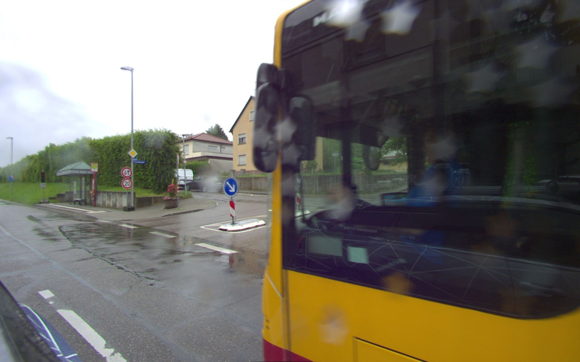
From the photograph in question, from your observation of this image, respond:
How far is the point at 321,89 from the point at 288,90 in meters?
0.38

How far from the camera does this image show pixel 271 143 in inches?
1412

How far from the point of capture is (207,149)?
49741mm

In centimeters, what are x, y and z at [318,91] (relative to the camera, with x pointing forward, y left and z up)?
(180, -20, 51)

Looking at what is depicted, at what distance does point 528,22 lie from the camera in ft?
3.74

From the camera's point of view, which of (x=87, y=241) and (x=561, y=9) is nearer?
(x=561, y=9)

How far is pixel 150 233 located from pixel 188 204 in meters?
3.79

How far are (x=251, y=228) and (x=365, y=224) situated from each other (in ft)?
12.0

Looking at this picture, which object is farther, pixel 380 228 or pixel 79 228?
pixel 79 228

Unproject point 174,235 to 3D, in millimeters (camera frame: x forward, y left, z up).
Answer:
(16836, 6227, -3023)

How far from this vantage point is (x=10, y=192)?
46.1 meters

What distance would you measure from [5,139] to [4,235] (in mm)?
43870

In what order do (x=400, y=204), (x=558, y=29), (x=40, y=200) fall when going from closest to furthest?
(x=558, y=29)
(x=400, y=204)
(x=40, y=200)

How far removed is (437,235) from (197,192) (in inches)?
853

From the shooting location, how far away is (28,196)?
33958 millimetres

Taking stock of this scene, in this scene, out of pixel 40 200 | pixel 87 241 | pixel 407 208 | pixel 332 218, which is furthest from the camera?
pixel 40 200

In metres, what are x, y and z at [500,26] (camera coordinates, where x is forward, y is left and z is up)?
(1.17, -0.84, 0.58)

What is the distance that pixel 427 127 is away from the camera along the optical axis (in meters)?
5.71

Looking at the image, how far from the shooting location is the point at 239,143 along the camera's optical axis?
4022cm

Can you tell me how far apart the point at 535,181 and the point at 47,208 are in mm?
27823

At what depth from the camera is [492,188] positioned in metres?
1.38

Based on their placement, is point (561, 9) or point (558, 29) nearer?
point (561, 9)

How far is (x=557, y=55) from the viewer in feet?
3.35
